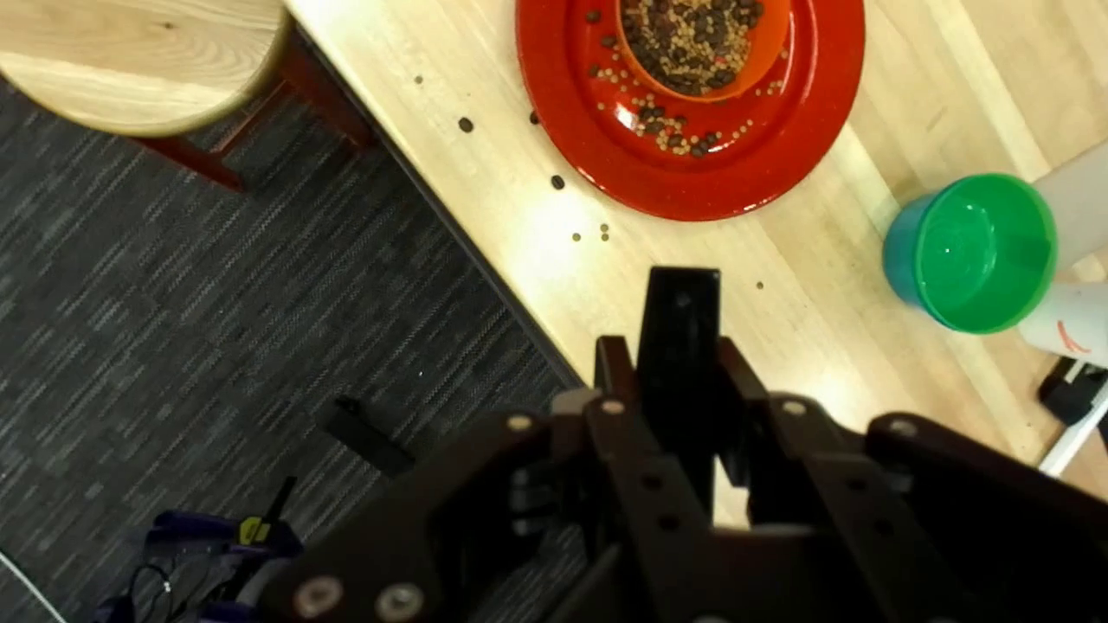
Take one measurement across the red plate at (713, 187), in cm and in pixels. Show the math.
Real span ≈ 23.8 cm
Opposite edges: (536, 110), (849, 110)
Span in pixels = 849 - 536 = 313 px
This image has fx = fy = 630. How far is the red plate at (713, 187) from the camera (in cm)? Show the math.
Distance = focal length × real span / span in pixels = 630 × 23.8 / 313 = 47.9 cm
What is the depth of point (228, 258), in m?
1.385
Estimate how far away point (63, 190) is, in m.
1.319
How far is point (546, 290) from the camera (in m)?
0.470
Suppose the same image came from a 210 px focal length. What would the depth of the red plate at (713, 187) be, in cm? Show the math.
Distance = focal length × real span / span in pixels = 210 × 23.8 / 313 = 16.0 cm
